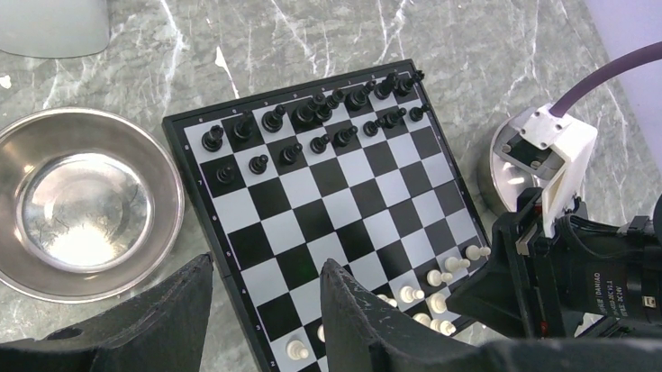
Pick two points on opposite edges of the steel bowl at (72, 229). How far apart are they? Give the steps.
Real span ≈ 13.8 cm
Edge pixels: (72, 107), (72, 303)
Span in the image = 303 - 107 = 196 px
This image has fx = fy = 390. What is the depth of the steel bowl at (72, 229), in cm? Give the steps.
Distance from the camera = focal length · real span / span in the image = 390 · 13.8 / 196 = 27.5 cm
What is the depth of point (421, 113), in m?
0.404
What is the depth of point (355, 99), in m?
0.379
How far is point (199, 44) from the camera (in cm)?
36.2
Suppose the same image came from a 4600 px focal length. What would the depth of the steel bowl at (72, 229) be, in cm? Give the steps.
Distance from the camera = focal length · real span / span in the image = 4600 · 13.8 / 196 = 323.9 cm
